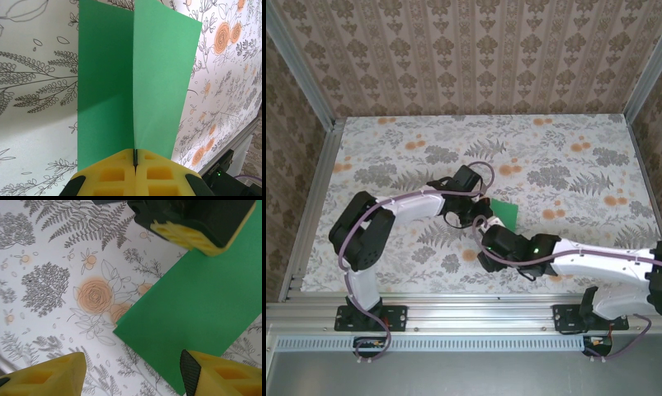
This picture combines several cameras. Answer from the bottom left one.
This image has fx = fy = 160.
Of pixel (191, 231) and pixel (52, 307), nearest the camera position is pixel (191, 231).
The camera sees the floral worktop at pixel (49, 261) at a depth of 18.9 cm.
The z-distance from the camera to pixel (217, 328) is 12.9 cm.
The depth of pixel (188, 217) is 7.2 cm.
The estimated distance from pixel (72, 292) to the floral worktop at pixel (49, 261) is 4.9 cm.
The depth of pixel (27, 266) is 18.9 cm.
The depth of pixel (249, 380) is 5.9 cm.
